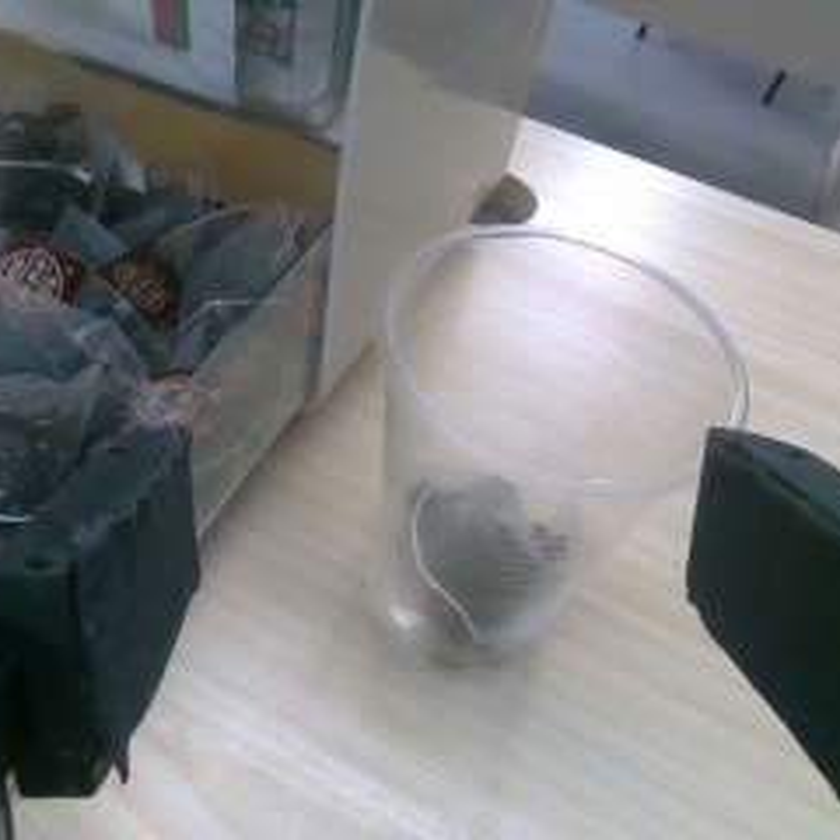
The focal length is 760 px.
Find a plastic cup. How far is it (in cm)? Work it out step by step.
Location: (568, 372)
Edge pixels: (559, 608), (565, 234)
Size in pixels = sqrt((565 - 559)**2 + (608 - 234)**2) = 374 px
True size ~ 8.2 cm
Distance = focal length * true size / size in pixels = 760 * 8.2 / 374 = 16.7 cm
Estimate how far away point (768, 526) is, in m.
0.08
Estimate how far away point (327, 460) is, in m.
0.23
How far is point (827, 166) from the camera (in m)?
1.80
